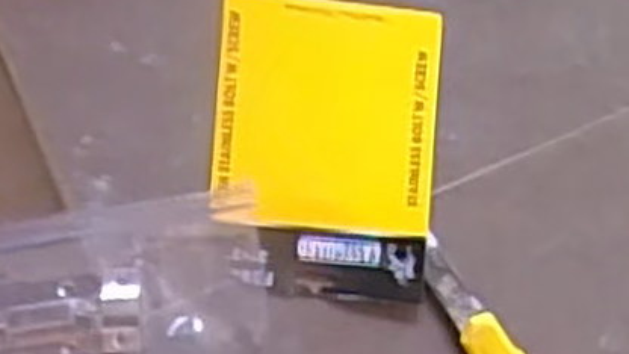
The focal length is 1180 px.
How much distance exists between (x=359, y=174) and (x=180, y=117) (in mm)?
103

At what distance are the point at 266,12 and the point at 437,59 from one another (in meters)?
0.101

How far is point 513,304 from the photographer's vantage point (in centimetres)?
67.6

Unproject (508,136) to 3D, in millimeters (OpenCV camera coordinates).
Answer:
(113, -23, 689)

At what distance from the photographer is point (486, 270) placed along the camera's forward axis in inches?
26.59

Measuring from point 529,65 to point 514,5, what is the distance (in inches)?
1.45

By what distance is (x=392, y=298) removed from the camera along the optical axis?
0.650 metres

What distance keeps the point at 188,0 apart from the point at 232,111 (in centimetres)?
6.6

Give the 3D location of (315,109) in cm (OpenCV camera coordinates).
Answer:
(0.0, -3.7, 65.8)

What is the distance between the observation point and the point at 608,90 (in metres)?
0.710

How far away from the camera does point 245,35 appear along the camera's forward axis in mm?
657

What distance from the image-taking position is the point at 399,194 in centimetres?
65.9

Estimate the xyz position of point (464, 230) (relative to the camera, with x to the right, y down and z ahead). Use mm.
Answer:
(86, 31, 674)

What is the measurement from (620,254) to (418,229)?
129 mm

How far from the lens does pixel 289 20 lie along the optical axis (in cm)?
66.4

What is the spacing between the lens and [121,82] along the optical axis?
64.3 centimetres

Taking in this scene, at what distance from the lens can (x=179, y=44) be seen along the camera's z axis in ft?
2.137

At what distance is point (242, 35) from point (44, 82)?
11.1cm
